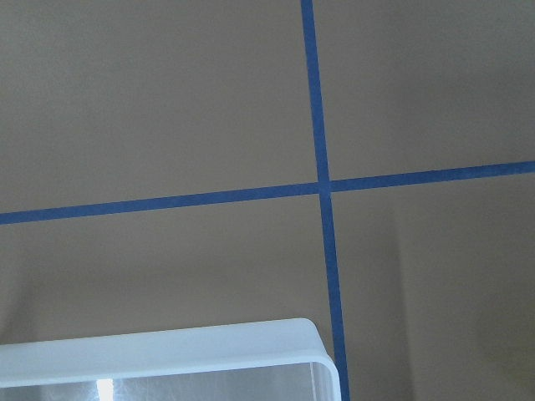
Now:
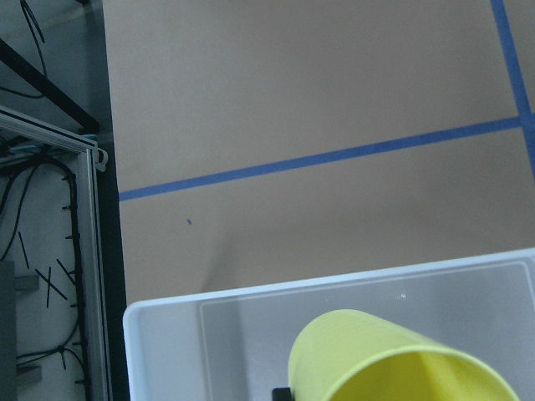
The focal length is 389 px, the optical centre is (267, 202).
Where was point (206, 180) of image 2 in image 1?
[3, 218]
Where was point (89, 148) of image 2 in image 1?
out of view
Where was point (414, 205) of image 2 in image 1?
[215, 263]
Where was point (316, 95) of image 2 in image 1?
[125, 136]
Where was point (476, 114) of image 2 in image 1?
[280, 175]
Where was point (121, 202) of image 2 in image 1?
out of view
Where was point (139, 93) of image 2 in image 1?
out of view
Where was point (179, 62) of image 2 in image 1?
out of view
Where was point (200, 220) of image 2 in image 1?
out of view
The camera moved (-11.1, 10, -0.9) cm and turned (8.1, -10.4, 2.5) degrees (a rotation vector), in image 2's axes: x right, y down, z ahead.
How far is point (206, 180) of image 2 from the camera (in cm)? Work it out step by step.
Same point in image 1: (3, 218)
Lens distortion: small
Without the rotation = (3, 218) rotated by (-8.1, 10.4, -2.5) degrees = (94, 279)
Disparity in x = 94 - 206 = -112 px
Pixels from centre = 94 - 267 = -173 px
Depth = (focal length * move right - pixels from centre * move ahead) / disparity = (389 * (-11.1) - (-173) * (-0.9)) / (-112) = (-4317.9 - 155.7) / (-112) = -4473.6 / (-112) = 39.9 cm
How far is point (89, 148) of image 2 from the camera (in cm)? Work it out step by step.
Same point in image 1: out of view, so can't triangulate
Depth by eye ≈ 132.5 cm
